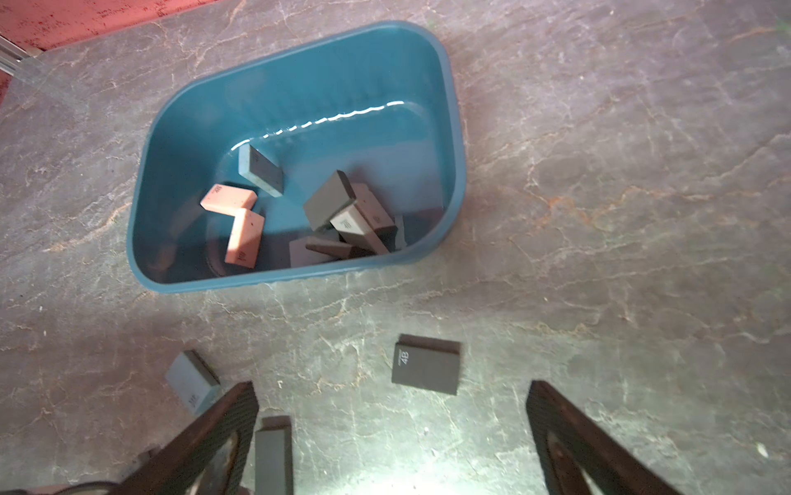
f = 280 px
- After mirroring the image top-to-bottom, on which side of the gripper, left or right, would the grey-blue eraser sit?
- left
- Would the grey-blue eraser survive a crop that discards everything to the left of the gripper?
- no
